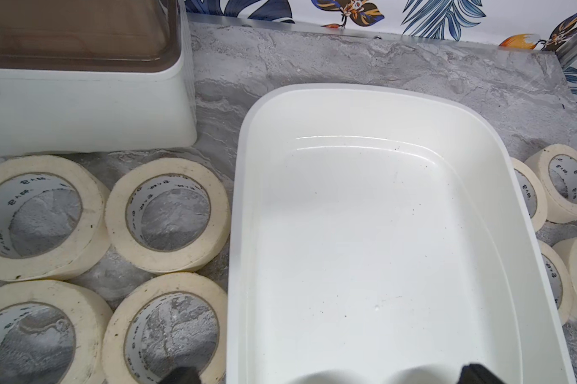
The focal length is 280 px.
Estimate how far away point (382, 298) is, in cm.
35.2
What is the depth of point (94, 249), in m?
0.278
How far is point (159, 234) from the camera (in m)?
0.317
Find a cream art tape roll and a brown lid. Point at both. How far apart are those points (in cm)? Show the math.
Cream art tape roll: pixel (30, 176), depth ≈ 27.8 cm
Brown lid: pixel (86, 28), depth ≈ 20.1 cm
Difference in the image plane ≈ 14.9 cm
Depth difference = 27.8 - 20.1 = 7.7 cm
Straight-line distance = √(difference in the image plane² + depth difference²) = √(14.9² + 7.7²) = 16.8 cm
